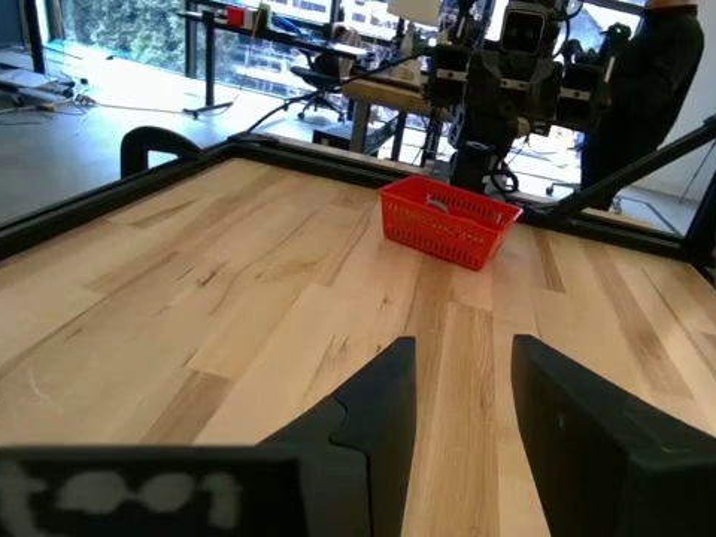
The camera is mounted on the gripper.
How far past the fingertips, in the pointing direction, is the small red square plastic bin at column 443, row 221, in centimetres? Just the number.
42.6
